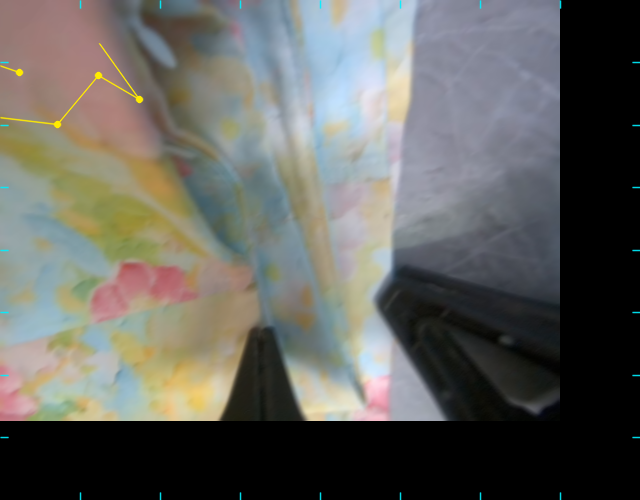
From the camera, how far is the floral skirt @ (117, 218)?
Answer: 0.091 meters
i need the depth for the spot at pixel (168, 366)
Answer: 0.105 meters
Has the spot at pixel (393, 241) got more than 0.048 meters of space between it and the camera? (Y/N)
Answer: Y
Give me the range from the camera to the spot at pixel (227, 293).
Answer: 0.101 meters
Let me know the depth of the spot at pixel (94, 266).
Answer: 0.094 meters
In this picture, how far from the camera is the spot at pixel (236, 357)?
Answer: 0.104 meters
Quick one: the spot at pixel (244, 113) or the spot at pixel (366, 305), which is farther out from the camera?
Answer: the spot at pixel (366, 305)
